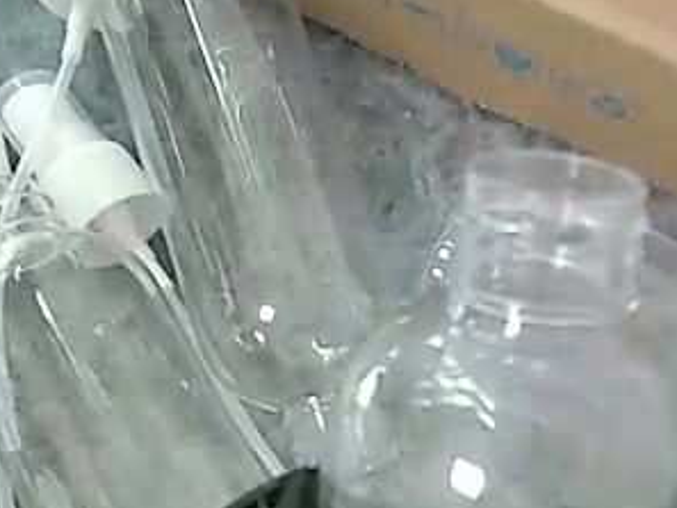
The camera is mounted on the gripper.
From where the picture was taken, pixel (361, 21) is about 0.246m away.
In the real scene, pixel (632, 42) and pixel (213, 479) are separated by 0.124m, point to point.
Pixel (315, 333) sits 0.232m from the camera.
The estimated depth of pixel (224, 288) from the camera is 0.236m.
